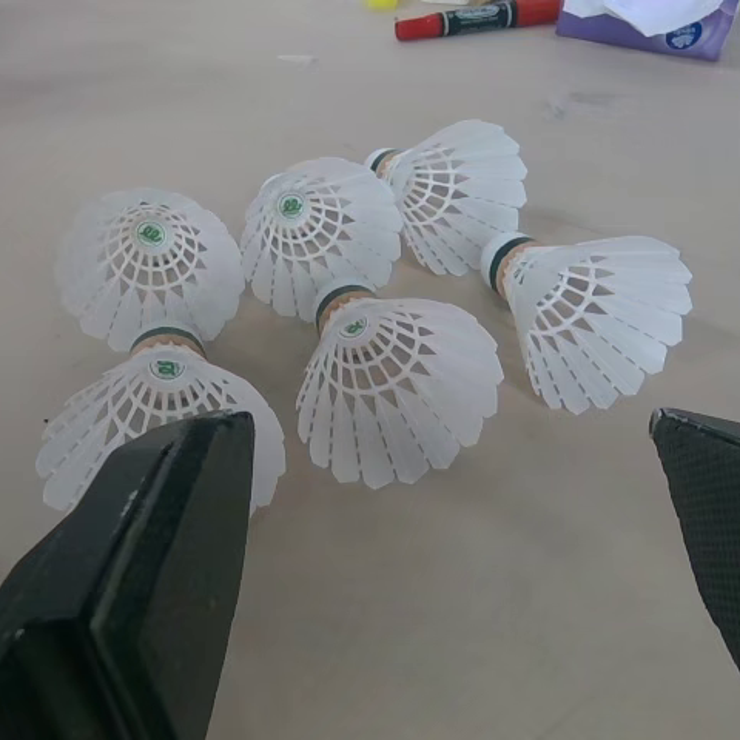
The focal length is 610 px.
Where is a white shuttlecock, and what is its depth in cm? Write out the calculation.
Location: (457, 184)
Opposite edges: (437, 135), (479, 257)
Apparent size = √((479 - 437)² + (257 - 135)²) = 129 px
Actual size ≈ 5.5 cm
Distance from the camera = focal length · actual size / apparent size = 610 · 5.5 / 129 = 26.0 cm
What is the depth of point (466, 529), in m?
0.169
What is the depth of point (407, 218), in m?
0.254
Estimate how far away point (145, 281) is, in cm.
21.2
